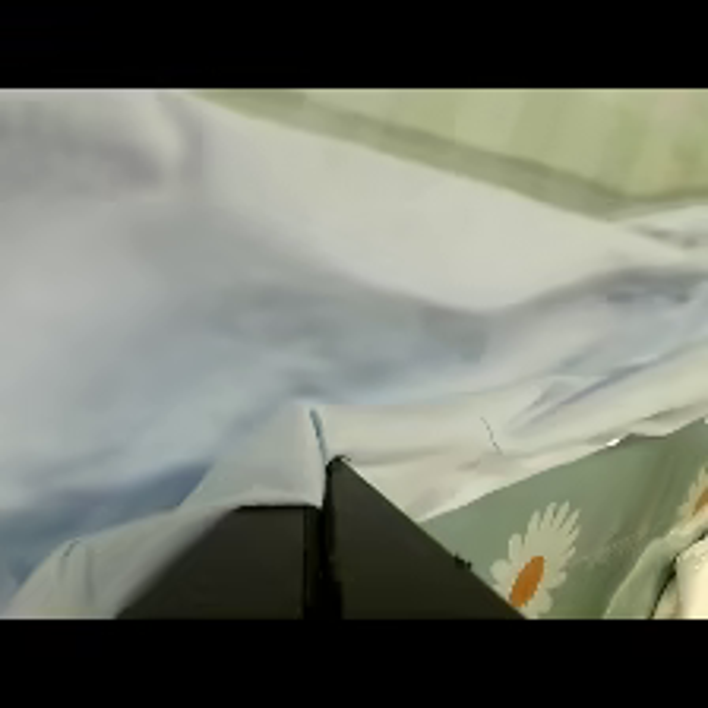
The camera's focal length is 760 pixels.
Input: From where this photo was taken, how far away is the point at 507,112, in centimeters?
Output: 31.6 centimeters or so.
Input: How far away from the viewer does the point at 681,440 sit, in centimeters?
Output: Roughly 61.7 centimeters.
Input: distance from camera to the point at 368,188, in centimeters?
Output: Looks like 28.0 centimeters.
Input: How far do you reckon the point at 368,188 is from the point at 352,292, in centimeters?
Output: My estimate is 4.0 centimeters.
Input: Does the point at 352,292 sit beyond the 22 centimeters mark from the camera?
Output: yes
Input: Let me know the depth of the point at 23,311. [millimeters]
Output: The point at 23,311 sits about 214 millimeters away.
